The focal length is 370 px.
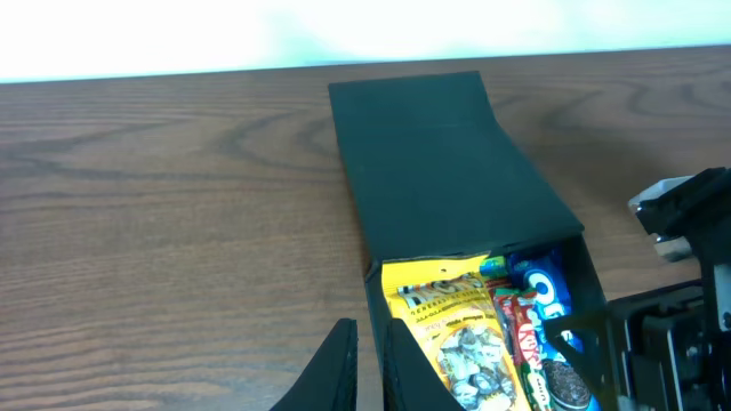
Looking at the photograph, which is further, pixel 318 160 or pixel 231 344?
pixel 318 160

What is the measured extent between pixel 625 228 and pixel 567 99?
18.2cm

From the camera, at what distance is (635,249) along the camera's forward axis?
43.0 cm

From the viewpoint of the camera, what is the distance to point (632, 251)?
0.43m

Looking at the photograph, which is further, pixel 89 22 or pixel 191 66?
pixel 191 66

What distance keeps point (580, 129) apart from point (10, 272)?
648 mm

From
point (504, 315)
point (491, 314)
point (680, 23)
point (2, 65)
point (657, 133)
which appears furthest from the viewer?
point (680, 23)

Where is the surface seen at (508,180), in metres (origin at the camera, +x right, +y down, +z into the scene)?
(0.145, -0.026, 0.384)

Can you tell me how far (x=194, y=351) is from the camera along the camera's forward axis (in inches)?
13.50

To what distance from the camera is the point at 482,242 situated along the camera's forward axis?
32.8cm

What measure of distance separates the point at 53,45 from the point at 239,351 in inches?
15.25

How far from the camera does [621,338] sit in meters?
0.19

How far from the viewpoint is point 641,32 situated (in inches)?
20.83

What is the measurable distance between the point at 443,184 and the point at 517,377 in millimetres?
185

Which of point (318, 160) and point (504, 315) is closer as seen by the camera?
point (504, 315)

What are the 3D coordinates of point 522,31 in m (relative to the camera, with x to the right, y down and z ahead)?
(0.207, -0.235, 0.496)

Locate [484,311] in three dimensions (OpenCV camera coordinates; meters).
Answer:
(0.097, 0.088, 0.308)

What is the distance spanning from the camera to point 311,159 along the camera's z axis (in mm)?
421

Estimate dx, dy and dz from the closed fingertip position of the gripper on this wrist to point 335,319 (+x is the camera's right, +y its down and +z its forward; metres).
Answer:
(-0.032, 0.078, 0.272)

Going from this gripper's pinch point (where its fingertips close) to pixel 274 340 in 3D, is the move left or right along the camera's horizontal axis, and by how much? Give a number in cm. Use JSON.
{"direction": "left", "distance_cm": 8.9}

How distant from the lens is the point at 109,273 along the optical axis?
0.36m

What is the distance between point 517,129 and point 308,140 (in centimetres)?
26.1

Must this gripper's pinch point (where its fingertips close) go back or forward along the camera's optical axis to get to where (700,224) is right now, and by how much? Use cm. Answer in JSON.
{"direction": "forward", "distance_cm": 9.1}

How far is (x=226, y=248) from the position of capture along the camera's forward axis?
377mm

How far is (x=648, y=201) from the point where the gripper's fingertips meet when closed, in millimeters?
195

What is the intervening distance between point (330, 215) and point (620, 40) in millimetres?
499

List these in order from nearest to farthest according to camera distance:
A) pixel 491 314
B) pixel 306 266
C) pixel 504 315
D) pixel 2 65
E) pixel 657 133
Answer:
pixel 491 314 → pixel 504 315 → pixel 306 266 → pixel 2 65 → pixel 657 133
